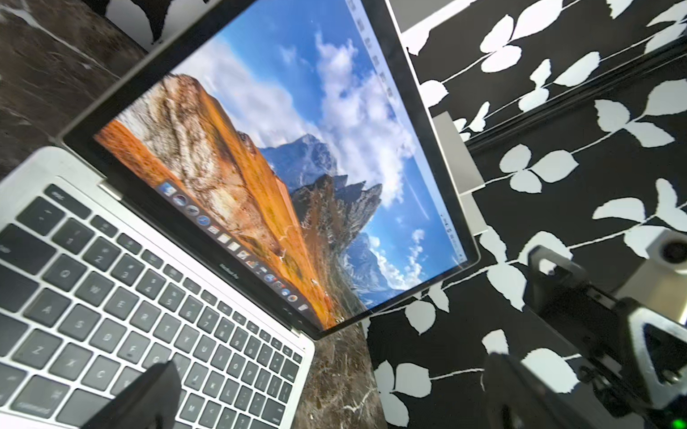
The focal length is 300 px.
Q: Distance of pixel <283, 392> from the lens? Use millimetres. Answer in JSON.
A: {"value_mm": 312}
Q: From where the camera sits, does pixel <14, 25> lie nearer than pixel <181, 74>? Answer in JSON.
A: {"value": false}
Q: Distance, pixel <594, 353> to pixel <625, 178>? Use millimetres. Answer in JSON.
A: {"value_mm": 635}
